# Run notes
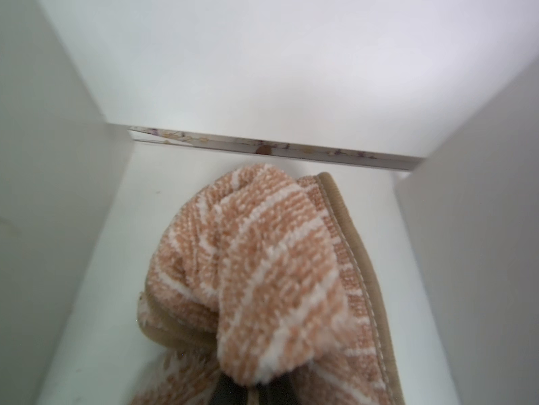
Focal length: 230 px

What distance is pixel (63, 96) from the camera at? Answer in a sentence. It's about 3.2 inches away.
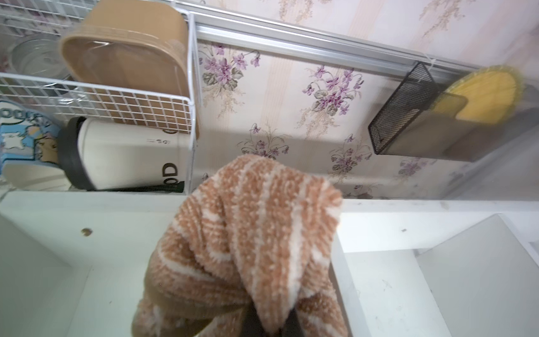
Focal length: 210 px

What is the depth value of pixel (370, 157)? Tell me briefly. Around 22.4 inches.
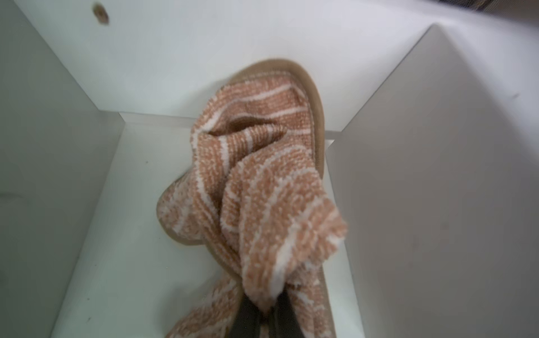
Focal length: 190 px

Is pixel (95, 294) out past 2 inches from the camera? Yes.
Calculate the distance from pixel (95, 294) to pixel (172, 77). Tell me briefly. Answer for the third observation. About 5.0 inches.
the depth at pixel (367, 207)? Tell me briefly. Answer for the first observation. Maybe 5.1 inches.
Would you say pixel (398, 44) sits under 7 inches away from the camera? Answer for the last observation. Yes.
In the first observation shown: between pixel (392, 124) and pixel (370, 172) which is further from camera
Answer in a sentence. It's pixel (370, 172).
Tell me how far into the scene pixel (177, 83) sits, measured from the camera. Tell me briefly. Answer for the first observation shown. Depth: 3.5 inches.
